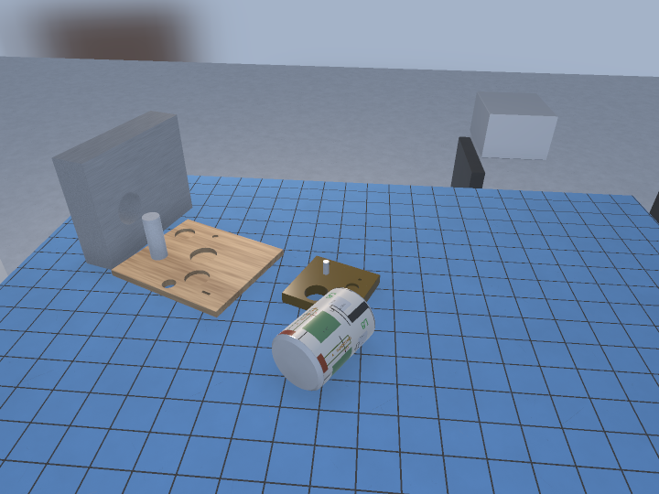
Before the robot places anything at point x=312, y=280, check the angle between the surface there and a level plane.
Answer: Approx. 1°.
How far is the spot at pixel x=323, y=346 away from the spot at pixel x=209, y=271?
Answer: Approx. 27.0 cm.
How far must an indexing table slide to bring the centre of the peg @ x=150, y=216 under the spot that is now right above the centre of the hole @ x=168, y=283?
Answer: Approx. 7.6 cm.
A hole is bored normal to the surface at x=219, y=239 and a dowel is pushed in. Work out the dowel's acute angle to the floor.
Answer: Approx. 87°.
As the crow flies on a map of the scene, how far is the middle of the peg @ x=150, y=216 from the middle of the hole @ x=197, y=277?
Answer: Approx. 8.8 cm.
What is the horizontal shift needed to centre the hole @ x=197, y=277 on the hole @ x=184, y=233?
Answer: Approx. 12.6 cm.
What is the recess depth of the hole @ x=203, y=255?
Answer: Approx. 0.9 cm.
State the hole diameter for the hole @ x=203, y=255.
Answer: Approx. 4.1 cm.
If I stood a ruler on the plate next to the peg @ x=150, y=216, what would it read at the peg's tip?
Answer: Approx. 7.0 cm.
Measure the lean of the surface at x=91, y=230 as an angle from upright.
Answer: Approx. 0°.
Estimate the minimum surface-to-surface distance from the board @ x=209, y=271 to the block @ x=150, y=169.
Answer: Approx. 0.7 cm.
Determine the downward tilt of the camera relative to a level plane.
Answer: Approx. 34°.
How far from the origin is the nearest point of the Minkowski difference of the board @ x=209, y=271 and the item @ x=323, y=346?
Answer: Approx. 12.3 cm.
